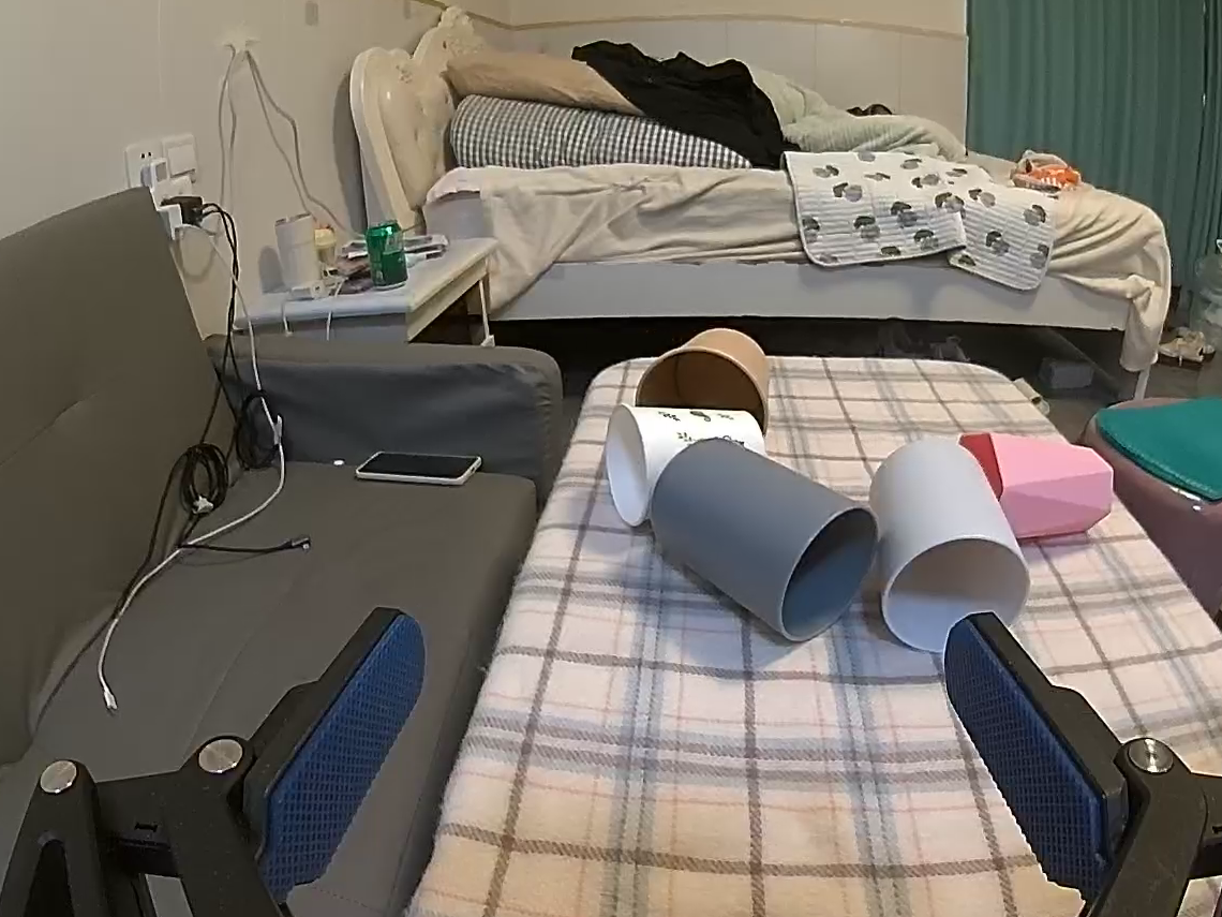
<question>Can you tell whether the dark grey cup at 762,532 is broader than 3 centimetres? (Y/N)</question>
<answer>Y</answer>
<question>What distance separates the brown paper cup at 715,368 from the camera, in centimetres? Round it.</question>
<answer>43</answer>
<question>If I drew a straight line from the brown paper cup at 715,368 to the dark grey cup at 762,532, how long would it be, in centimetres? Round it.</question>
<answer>17</answer>
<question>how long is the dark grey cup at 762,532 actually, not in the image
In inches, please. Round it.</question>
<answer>5</answer>
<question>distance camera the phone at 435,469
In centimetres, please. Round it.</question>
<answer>82</answer>
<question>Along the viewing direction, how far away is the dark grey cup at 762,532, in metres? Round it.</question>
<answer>0.29</answer>
